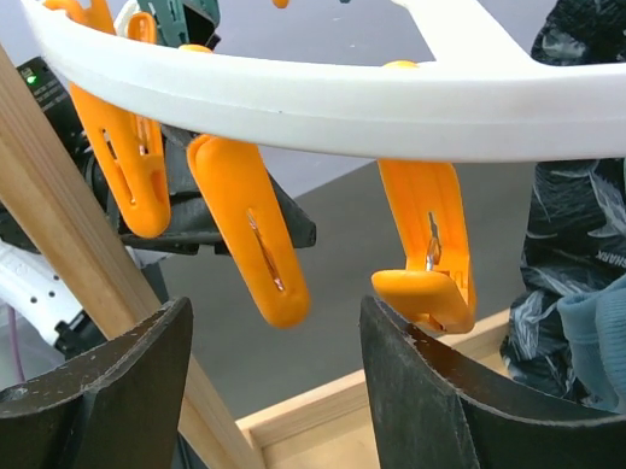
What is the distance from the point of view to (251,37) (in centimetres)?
77.0

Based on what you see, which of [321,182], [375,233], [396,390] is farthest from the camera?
[321,182]

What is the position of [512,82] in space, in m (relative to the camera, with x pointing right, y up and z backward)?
(0.032, 0.025, -0.079)

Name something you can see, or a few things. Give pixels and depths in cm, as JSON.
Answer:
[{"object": "pole", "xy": [11, 168], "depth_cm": 16.1}]

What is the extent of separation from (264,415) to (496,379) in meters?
0.445

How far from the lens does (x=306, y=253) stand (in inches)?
29.64

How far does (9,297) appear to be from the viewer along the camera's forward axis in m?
0.507

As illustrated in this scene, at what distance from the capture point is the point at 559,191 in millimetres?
378

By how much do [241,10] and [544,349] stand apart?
2.092ft

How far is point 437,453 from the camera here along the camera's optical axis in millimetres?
78

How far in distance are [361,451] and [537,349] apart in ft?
0.694

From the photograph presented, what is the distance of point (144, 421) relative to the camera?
0.310 ft

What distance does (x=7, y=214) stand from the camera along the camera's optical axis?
1.126 ft

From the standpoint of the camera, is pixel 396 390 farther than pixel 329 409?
No

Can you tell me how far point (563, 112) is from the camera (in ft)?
0.266

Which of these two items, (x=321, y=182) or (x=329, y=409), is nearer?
(x=329, y=409)

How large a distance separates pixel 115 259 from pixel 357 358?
42.8cm

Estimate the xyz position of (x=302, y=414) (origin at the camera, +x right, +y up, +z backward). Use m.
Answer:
(-0.012, -0.191, -0.497)
